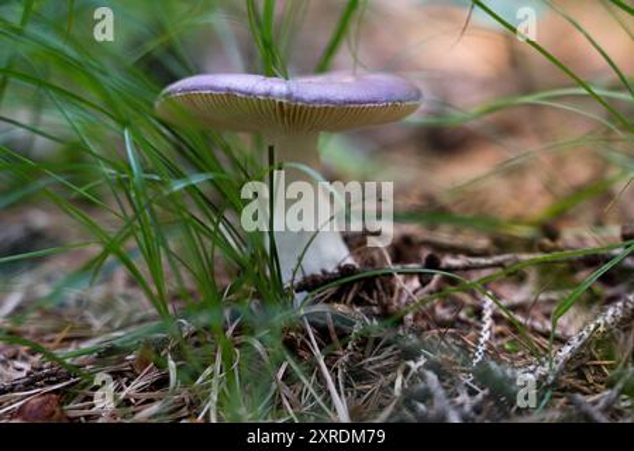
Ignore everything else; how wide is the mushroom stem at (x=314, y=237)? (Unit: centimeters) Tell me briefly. The width across the mushroom stem at (x=314, y=237) works out to 1.9 cm.
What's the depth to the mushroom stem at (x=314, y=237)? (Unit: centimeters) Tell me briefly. In this image, the depth of the mushroom stem at (x=314, y=237) is roughly 29.8 cm.
